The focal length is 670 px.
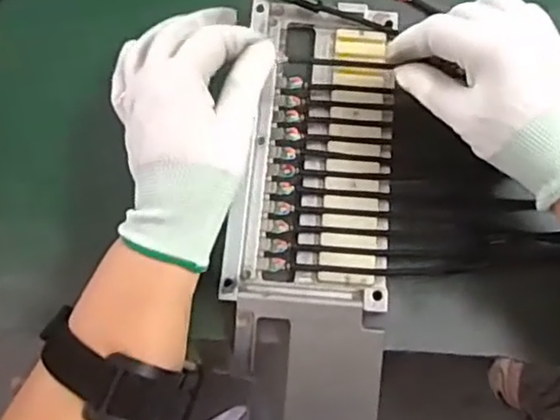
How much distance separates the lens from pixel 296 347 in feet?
1.333

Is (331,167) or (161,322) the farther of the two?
(331,167)

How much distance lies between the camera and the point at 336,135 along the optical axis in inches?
16.80

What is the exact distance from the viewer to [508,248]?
402mm

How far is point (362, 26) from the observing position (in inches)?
17.43

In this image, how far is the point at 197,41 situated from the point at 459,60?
149mm

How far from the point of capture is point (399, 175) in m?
0.423

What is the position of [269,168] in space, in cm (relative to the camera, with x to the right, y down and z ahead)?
(-0.6, -2.7, 42.3)

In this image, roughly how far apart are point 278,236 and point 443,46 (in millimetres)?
150

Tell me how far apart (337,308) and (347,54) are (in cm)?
16.7

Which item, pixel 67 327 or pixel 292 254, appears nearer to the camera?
pixel 67 327

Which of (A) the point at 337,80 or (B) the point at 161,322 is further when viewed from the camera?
(A) the point at 337,80

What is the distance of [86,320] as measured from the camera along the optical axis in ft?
1.193

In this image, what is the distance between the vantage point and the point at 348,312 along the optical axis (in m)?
0.399

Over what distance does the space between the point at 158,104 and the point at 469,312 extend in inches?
8.70

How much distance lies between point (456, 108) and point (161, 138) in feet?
0.546

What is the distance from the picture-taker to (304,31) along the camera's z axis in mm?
451

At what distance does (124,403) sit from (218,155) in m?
0.138

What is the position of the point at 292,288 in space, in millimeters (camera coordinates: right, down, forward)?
(8, 46, 406)

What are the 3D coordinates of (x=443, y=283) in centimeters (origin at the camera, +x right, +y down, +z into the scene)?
(10.1, 4.4, 41.0)

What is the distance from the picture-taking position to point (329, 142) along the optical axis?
42.7 cm
